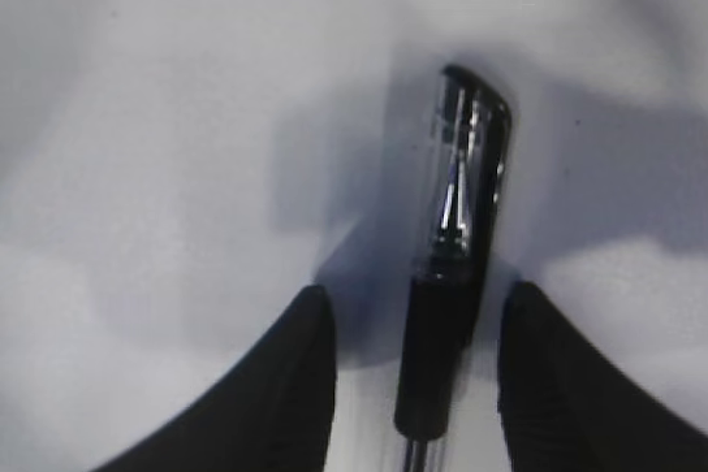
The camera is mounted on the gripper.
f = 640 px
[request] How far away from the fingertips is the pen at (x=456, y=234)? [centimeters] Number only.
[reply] 2.0
